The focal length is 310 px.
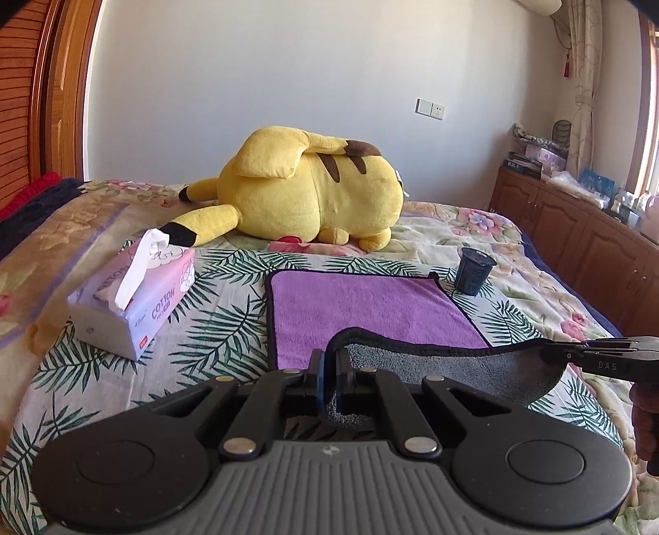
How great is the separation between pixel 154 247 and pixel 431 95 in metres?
1.60

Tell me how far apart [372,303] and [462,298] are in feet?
0.57

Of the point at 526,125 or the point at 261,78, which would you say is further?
the point at 526,125

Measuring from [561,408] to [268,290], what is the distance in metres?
0.40

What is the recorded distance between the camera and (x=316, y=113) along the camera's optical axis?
1333 millimetres

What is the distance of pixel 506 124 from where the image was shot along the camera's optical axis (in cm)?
144.9

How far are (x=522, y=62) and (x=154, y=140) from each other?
2.17 meters

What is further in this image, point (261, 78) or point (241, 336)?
point (261, 78)

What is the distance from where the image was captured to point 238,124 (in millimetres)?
1296

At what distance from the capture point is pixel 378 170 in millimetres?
574

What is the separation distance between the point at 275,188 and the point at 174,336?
1.070 feet

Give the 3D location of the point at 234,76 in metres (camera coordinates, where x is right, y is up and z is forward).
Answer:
(-0.466, 0.997, 1.157)

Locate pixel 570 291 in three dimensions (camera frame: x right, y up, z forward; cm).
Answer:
(64.9, -1.5, 65.4)

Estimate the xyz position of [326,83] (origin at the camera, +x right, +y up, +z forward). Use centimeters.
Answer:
(-3.1, 97.7, 125.3)

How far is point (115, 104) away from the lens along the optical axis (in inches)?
42.01

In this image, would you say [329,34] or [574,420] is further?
[329,34]

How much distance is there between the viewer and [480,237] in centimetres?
84.0

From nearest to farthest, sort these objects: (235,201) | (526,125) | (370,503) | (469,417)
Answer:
(370,503)
(469,417)
(235,201)
(526,125)

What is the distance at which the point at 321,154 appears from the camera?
0.56 m

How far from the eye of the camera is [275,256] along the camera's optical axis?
1.536 feet

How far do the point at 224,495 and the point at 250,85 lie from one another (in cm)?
156.9

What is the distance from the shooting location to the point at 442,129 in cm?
144.8

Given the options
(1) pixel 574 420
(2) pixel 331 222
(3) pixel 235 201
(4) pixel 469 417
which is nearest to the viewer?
(4) pixel 469 417
